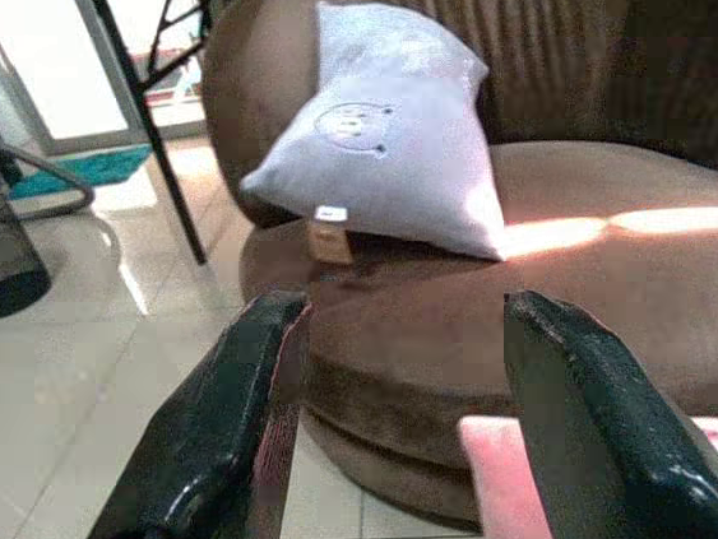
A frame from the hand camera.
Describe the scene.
A gripper with two dark fingers faces a brown sofa with a grey cushion resting on it. Something pink is partly visible low down by the right finger. Shiny pale floor tiles and a teal mat near a bright doorway can be seen on the left.
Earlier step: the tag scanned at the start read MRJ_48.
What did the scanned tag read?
MRJ_48
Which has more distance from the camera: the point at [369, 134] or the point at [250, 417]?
The point at [369, 134]
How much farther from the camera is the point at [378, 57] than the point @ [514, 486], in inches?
6.4 inches
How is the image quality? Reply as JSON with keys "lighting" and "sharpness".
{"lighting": "bright, with overexposed patches", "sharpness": "soft and grainy"}
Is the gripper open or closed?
It's open.
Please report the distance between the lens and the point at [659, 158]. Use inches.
30.4 inches
